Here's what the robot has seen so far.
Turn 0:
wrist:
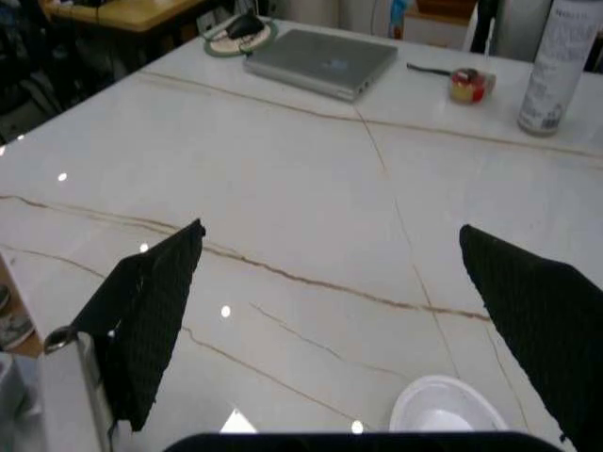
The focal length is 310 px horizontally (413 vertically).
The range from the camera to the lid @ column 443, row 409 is 254 millimeters.
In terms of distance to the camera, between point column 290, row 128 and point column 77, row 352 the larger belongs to point column 290, row 128.
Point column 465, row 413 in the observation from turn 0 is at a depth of 247 millimeters.
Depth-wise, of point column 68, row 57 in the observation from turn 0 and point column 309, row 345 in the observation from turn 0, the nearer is point column 309, row 345 in the observation from turn 0.
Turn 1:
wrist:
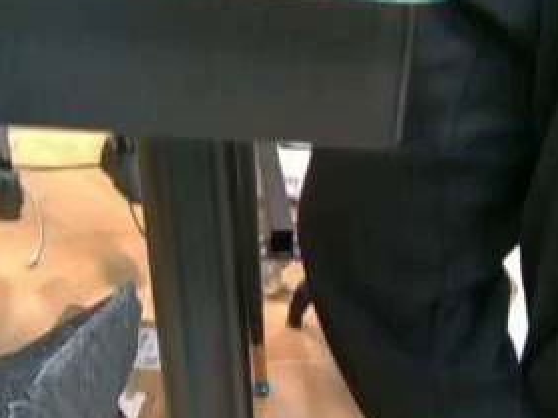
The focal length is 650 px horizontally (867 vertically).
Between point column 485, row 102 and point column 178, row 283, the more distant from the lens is point column 485, row 102.
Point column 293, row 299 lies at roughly 1359 millimeters from the camera.
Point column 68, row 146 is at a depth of 1848 millimeters.
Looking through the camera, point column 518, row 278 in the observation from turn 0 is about 90 millimeters away.
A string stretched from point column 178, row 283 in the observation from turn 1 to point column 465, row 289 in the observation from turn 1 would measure 297 millimeters.
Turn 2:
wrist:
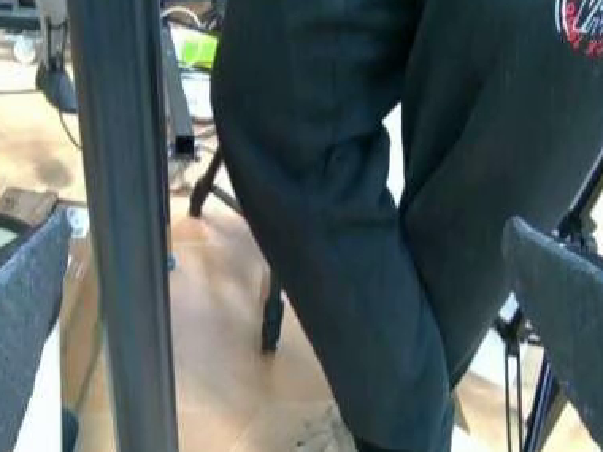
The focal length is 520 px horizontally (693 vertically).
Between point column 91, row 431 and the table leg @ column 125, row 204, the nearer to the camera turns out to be the table leg @ column 125, row 204.
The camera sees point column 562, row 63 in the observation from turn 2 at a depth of 403 millimeters.
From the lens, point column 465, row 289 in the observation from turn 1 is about 513 millimeters away.
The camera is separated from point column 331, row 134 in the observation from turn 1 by 224 millimeters.
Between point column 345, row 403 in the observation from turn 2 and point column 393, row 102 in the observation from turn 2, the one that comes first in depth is point column 393, row 102 in the observation from turn 2.
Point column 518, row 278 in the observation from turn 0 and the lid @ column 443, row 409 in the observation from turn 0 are 201 millimeters apart.
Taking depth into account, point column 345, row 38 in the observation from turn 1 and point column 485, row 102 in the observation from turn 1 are 284 millimeters apart.
